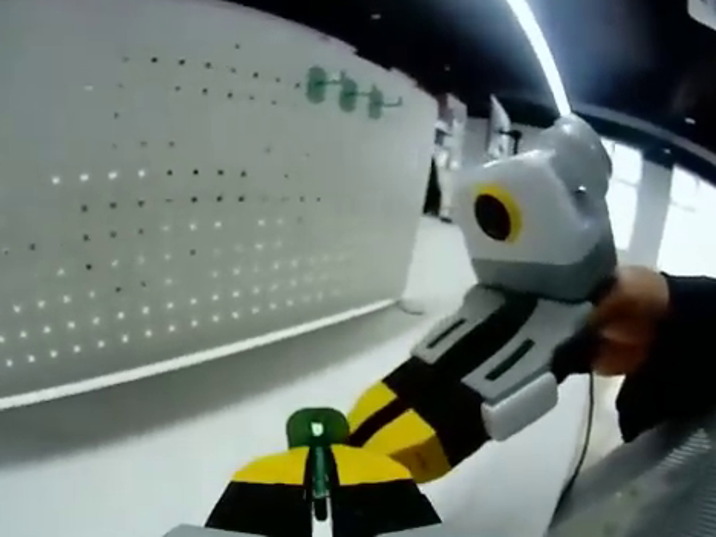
(1) what is distance of point <251, 152> to the camera
1. 296 mm
2. 161 mm
Solution: 1. 296 mm
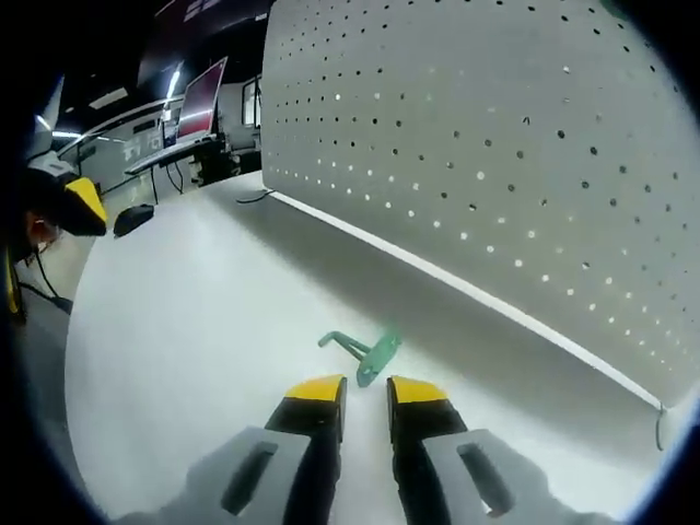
(2) what is distance of point <474, 160> to the camera
1. 69 mm
2. 142 mm
3. 599 mm
4. 291 mm
Solution: 2. 142 mm
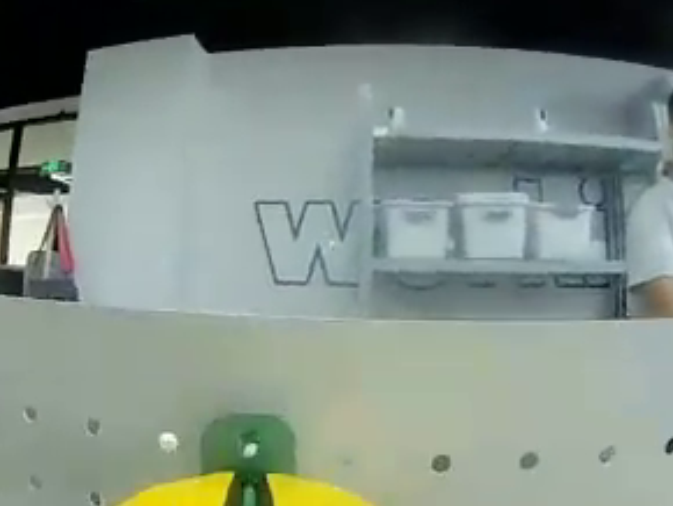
(3) what is distance of point <643, 418> to the camera
1. 187 mm
2. 122 mm
Solution: 2. 122 mm
